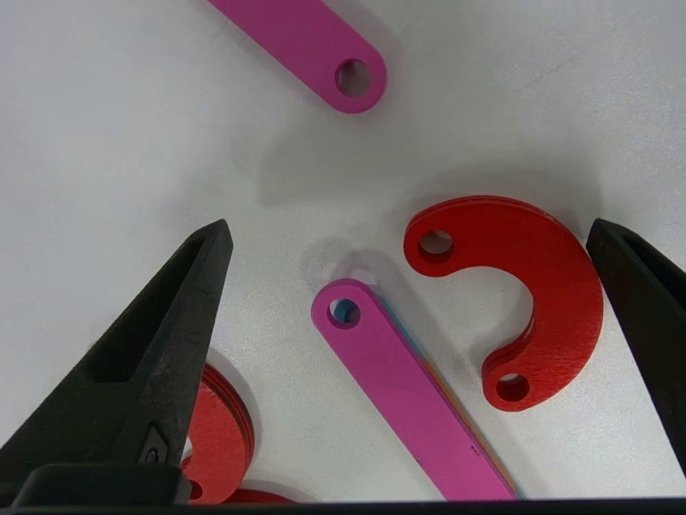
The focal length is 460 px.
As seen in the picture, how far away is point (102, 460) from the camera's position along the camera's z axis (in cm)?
6.5

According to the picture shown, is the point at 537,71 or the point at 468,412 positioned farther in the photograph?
the point at 468,412

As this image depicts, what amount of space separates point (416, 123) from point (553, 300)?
0.203ft

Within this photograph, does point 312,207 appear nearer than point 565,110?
No

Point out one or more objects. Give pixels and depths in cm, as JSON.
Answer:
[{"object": "pink upright bar", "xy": [404, 387], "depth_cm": 13.8}, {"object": "red C-curve", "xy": [532, 286], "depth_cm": 12.5}]

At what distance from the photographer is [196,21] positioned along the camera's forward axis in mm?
125

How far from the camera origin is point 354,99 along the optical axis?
0.382 ft

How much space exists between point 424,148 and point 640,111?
5.5 centimetres

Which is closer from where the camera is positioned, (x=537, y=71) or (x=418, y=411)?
(x=537, y=71)

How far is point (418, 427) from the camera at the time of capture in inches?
5.58

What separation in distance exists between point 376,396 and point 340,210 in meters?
0.06

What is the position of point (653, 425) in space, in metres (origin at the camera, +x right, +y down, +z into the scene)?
(0.099, 0.053, 0.139)

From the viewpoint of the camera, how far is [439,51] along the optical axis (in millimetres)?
115

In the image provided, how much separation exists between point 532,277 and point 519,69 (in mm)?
55

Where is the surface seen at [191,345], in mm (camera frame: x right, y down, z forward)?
(-31, 18, 97)

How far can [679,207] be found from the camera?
0.380 ft

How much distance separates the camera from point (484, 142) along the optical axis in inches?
4.74

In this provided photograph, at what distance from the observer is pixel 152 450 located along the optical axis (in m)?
0.08
